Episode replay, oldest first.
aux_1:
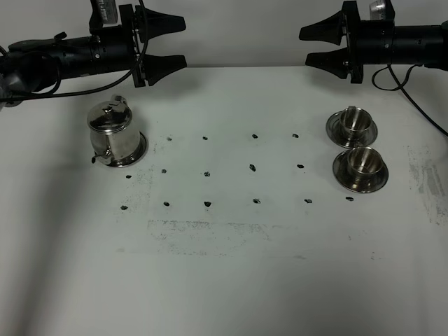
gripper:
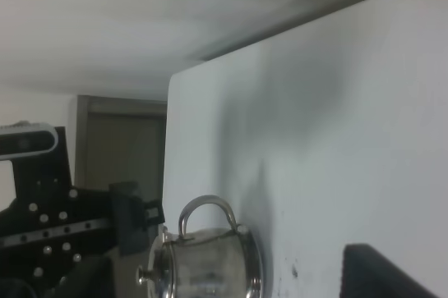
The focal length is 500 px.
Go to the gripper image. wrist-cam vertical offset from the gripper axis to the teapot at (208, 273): Down 21.1 cm.
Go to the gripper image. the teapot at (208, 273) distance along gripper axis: 27.9 cm.
